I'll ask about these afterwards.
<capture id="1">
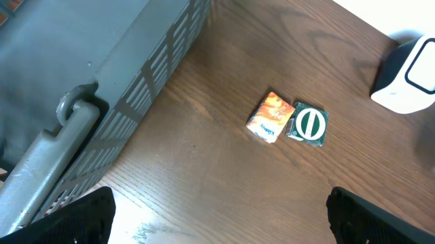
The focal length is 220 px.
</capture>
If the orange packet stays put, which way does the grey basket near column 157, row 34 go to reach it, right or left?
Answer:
right
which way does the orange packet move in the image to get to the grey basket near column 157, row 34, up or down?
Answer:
up
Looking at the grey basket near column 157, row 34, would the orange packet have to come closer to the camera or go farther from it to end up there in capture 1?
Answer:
closer
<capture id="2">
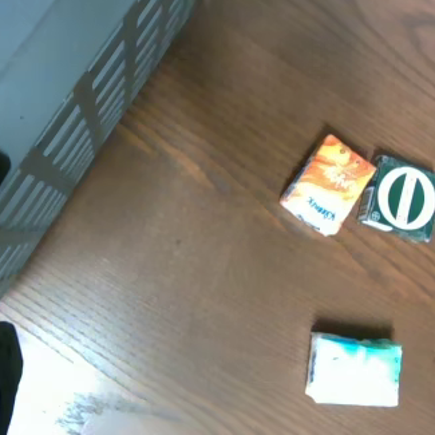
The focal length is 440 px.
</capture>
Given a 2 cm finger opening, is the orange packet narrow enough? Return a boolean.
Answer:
false
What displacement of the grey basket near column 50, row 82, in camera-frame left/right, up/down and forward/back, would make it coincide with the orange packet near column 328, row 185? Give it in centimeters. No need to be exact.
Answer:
16 to the right / 4 down / 20 forward
